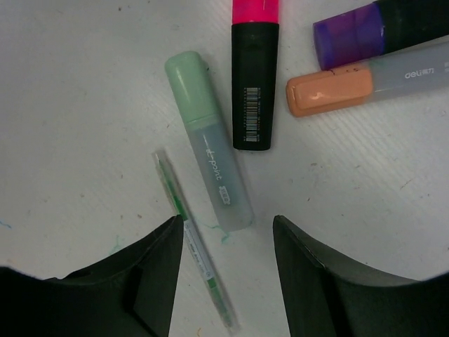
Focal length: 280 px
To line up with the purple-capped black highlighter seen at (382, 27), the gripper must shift right.
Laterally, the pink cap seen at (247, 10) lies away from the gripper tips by 0.01 metres right.
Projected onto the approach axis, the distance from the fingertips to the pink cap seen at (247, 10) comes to 0.08 metres.
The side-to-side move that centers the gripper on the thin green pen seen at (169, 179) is 0.04 metres left.
